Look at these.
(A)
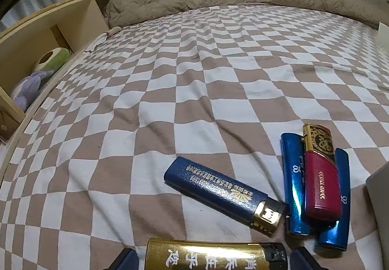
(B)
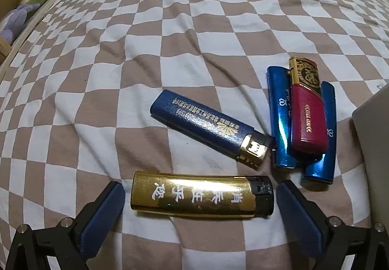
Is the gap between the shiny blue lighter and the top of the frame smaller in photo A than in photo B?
No
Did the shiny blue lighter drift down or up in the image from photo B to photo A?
Down
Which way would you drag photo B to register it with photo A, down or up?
Down
